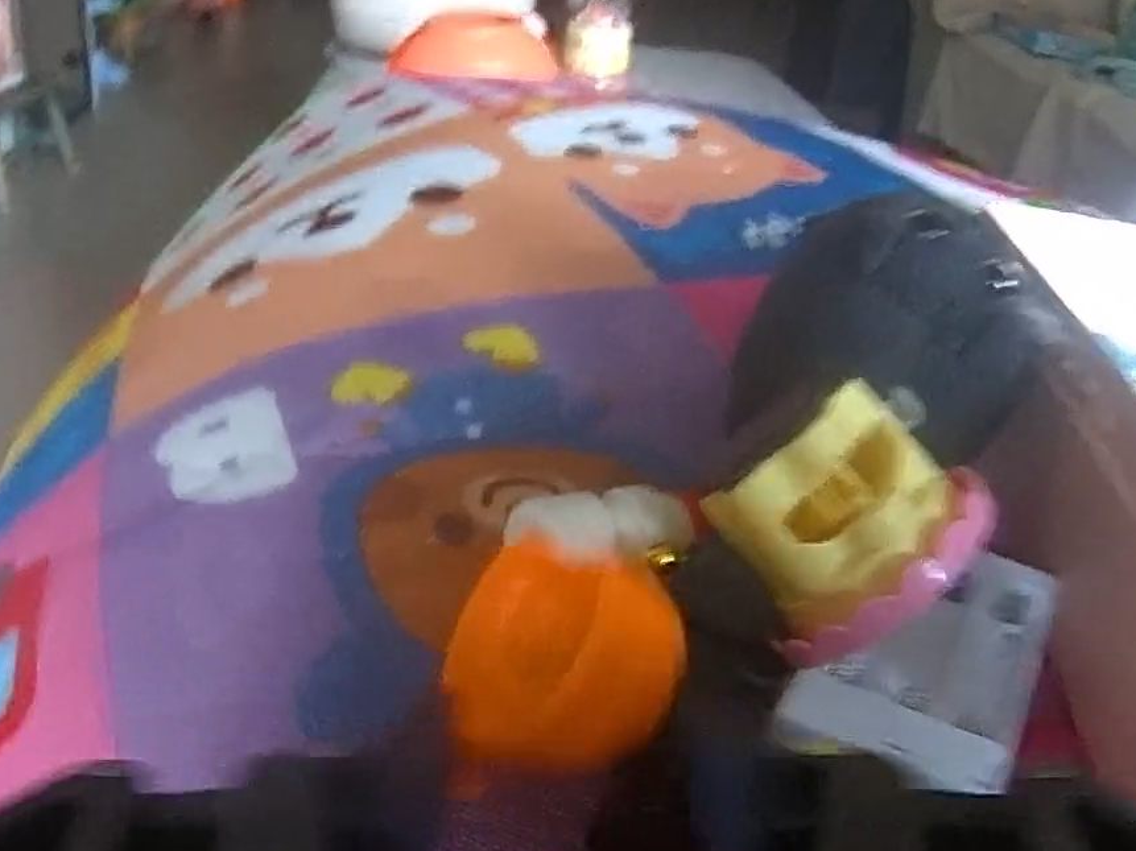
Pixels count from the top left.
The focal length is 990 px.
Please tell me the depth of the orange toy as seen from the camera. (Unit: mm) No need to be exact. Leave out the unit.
169

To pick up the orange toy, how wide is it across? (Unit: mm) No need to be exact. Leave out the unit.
42

